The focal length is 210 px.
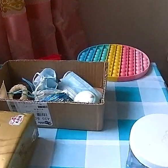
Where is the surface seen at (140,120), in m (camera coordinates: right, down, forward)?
(0.079, 0.050, 0.290)

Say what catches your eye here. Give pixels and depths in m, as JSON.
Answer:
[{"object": "white ball", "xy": [86, 97], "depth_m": 0.367}, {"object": "round rainbow bubble mat", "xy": [115, 60], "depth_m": 0.567}, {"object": "open cardboard box", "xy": [72, 113], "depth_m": 0.351}, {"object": "white-lidded jar", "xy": [164, 147], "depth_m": 0.246}]

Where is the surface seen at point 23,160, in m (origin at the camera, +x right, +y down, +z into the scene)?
(-0.091, 0.110, 0.295)

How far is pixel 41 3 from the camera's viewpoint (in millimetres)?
670

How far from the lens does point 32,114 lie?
0.329 m

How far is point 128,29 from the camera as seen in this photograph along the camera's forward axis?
3.933ft

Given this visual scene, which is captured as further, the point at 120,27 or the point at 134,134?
the point at 120,27

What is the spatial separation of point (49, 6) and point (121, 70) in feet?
1.183

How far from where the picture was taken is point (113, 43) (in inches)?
49.21

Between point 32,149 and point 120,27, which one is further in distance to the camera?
point 120,27

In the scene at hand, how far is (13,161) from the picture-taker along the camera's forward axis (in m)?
0.260

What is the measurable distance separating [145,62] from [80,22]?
0.700m

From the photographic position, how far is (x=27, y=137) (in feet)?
1.023

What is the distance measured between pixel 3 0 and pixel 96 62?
1.155ft

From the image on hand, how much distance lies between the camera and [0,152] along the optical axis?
0.262 meters

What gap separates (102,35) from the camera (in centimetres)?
122.8

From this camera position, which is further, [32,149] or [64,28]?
[64,28]

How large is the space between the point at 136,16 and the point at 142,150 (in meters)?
1.040
